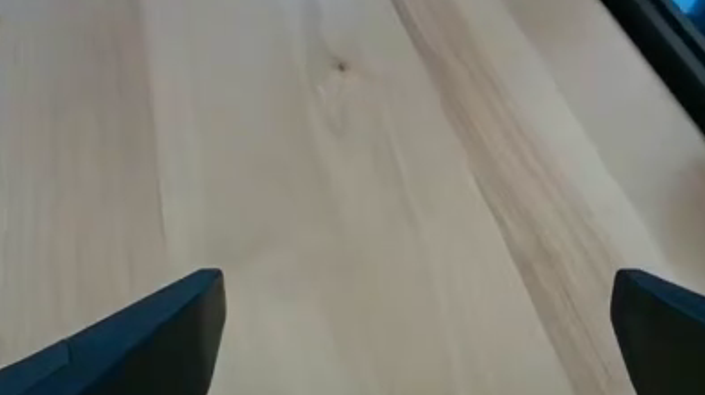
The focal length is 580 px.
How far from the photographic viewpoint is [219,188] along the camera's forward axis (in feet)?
0.56

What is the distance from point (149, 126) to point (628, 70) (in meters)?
0.17

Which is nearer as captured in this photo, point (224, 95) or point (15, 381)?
point (15, 381)

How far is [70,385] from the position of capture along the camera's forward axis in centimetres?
6.3

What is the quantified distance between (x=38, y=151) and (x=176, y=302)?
0.359ft

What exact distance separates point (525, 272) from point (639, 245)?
0.129ft

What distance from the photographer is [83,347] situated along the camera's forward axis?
72mm

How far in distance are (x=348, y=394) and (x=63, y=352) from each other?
8.2cm

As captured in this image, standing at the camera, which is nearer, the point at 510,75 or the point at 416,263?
the point at 416,263

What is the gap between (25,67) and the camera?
18.8cm

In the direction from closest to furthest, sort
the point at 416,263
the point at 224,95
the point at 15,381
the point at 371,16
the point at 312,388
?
the point at 15,381 < the point at 312,388 < the point at 416,263 < the point at 224,95 < the point at 371,16

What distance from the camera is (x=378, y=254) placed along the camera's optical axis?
162 millimetres

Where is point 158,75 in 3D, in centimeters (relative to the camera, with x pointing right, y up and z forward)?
(-6.4, 4.0, 19.2)

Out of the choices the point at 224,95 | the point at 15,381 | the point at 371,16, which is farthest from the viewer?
the point at 371,16

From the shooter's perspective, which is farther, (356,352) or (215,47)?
(215,47)

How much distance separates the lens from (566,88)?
0.21 m

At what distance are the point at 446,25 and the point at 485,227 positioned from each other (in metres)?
0.09

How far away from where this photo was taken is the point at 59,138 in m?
0.17

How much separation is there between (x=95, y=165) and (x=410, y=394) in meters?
0.11

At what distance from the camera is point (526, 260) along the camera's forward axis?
16.6cm

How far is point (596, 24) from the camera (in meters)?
0.23

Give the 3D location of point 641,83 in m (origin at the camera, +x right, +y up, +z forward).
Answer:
(0.109, 0.043, 0.215)

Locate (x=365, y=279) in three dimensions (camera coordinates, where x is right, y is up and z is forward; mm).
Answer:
(4, -22, 157)
